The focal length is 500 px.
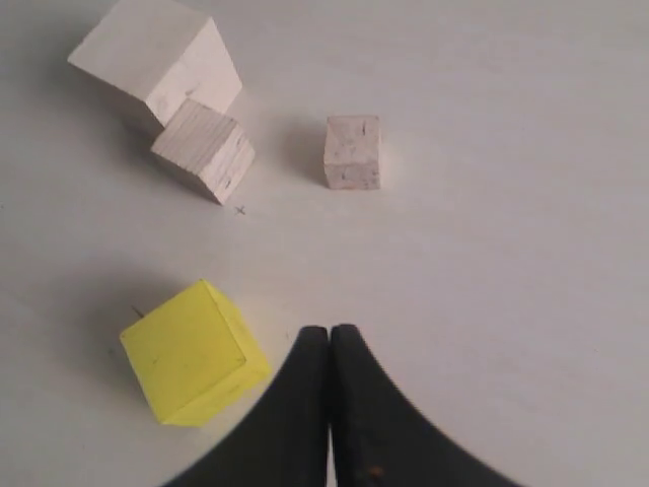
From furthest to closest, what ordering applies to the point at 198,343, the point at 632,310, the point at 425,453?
the point at 632,310, the point at 198,343, the point at 425,453

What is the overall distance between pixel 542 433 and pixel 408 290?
0.117 meters

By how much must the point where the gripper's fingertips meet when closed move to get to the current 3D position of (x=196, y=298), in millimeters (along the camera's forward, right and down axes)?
(188, -79, 13)

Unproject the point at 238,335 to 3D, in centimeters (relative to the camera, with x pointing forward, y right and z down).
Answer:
(31.0, -5.2, 6.9)

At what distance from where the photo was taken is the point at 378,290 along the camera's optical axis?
0.353m

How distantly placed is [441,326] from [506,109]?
17.8 cm

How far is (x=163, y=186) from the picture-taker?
41.4 cm

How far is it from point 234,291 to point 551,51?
0.313 meters

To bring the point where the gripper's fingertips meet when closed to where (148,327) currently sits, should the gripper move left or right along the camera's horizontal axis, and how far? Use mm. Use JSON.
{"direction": "left", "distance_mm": 108}

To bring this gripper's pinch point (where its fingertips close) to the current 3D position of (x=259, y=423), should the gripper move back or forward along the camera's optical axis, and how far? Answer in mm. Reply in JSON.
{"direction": "back", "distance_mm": 43}

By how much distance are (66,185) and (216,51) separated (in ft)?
0.576

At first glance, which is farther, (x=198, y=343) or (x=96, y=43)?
(x=96, y=43)

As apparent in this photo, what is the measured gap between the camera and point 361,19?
44.4cm

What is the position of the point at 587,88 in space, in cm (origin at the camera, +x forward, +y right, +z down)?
(38.7, 20.3, -10.3)

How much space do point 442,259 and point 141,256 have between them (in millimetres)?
231

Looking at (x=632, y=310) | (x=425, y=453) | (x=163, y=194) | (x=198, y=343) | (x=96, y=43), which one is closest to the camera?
(x=425, y=453)

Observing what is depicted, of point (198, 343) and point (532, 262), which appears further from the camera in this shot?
point (532, 262)

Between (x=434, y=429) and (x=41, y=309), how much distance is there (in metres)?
0.395

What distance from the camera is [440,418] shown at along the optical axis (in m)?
0.316

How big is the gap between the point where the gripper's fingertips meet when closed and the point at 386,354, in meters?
0.226

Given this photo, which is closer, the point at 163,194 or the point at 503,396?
the point at 503,396

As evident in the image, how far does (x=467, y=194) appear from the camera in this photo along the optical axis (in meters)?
0.369

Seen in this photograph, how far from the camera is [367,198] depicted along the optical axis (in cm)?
38.0

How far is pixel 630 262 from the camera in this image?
334mm

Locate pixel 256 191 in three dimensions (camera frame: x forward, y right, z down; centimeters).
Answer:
(39.8, -5.3, -2.5)

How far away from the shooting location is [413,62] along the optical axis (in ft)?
1.378

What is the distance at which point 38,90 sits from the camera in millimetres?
473
